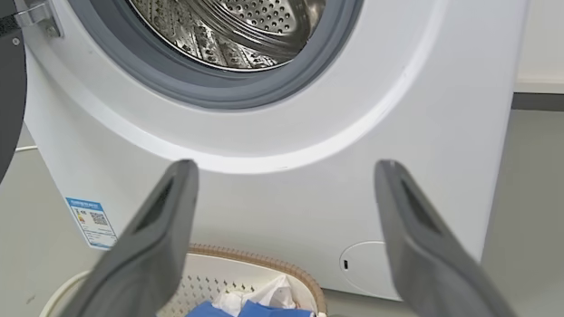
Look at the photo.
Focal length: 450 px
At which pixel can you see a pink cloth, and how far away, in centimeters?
No pink cloth in view
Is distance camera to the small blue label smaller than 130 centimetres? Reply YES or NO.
YES
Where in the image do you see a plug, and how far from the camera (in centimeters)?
No plug in this image
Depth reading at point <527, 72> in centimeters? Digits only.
95.8
